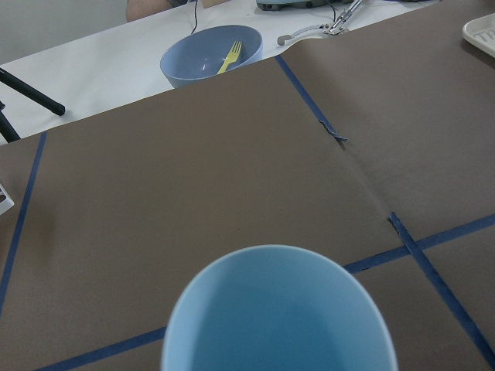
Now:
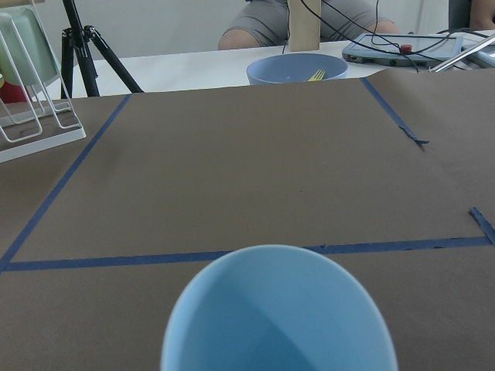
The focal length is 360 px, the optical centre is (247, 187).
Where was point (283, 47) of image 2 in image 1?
[195, 4]
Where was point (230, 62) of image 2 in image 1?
[142, 38]
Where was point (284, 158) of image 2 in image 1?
[217, 189]
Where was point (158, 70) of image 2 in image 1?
[69, 66]
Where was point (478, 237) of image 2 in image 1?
[397, 248]
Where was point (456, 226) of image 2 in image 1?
[379, 239]
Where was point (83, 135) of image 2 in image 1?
[11, 204]
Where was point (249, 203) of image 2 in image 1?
[193, 256]
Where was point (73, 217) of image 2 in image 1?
[30, 315]
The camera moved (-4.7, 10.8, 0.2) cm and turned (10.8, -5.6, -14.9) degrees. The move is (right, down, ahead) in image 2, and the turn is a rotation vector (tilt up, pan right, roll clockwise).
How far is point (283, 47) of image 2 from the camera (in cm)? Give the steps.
Same point in image 1: (195, 4)
Lens distortion: small
Without the rotation = (195, 4) rotated by (-10.8, 5.6, 14.9) degrees = (269, 80)
Shift in y = 80 - 47 = 33 px
Pixels from centre = 80 - 187 = -107 px
Depth = (focal length * move down - pixels from centre * move ahead) / shift = (360 * 10.8 - (-107) * 0.2) / 33 = (3888 - (-21.4)) / 33 = 3909.4 / 33 = 118.5 cm
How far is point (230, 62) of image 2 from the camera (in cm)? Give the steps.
Same point in image 1: (142, 38)
Lens distortion: small
Without the rotation = (142, 38) rotated by (-10.8, 5.6, 14.9) degrees = (214, 98)
Shift in y = 98 - 62 = 36 px
Pixels from centre = 98 - 187 = -89 px
Depth = (focal length * move down - pixels from centre * move ahead) / shift = (360 * 10.8 - (-89) * 0.2) / 36 = (3888 - (-17.8)) / 36 = 3905.8 / 36 = 108.5 cm
